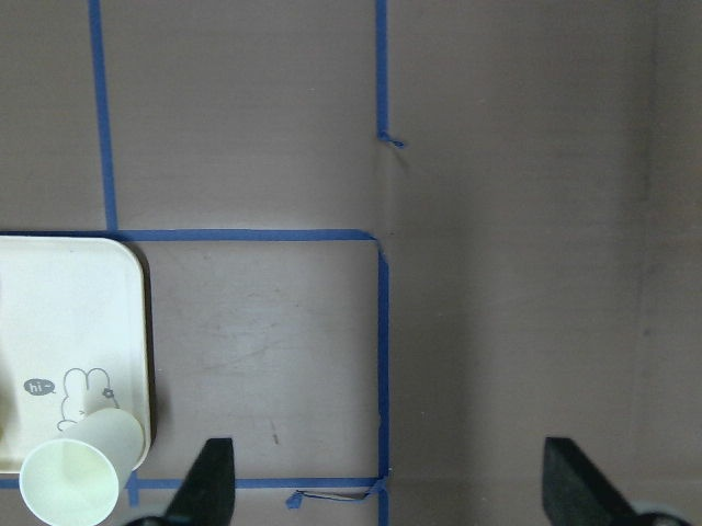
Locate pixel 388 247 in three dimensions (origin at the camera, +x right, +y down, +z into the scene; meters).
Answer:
(0.030, -0.016, 0.440)

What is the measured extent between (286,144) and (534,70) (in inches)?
8.36

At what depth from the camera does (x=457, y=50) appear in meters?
0.41

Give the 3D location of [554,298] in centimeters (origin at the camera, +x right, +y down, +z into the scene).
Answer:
(17.8, 3.0, 45.1)

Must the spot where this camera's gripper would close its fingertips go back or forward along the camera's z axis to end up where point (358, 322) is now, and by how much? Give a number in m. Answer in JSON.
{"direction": "forward", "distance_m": 0.292}

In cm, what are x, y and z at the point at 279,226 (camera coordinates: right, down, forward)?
(-6.4, -3.3, 43.6)

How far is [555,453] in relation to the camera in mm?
138

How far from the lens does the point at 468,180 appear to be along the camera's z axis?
0.43 m

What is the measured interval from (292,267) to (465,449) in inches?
9.24

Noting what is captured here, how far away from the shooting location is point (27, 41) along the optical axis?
406mm

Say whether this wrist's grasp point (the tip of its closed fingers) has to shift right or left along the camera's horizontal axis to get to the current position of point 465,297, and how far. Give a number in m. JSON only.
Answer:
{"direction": "right", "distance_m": 0.086}

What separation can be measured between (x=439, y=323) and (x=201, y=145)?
25.6 cm

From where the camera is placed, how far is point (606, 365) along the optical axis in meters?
0.46

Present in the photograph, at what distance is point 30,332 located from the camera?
44.7cm

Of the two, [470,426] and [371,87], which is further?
[470,426]

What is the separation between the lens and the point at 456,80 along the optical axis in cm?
41.7

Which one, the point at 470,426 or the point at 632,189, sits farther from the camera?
the point at 470,426

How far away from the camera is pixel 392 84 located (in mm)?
416

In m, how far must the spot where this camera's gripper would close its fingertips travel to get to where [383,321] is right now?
0.29

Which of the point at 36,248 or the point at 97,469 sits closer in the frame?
the point at 97,469

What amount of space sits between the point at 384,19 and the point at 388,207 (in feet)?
0.49

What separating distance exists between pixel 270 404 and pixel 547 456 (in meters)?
0.36

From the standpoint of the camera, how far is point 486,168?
42.9cm

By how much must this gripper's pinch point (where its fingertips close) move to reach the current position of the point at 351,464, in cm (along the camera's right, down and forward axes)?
(-1.4, 12.9, 31.6)

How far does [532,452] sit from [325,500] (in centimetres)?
20.0
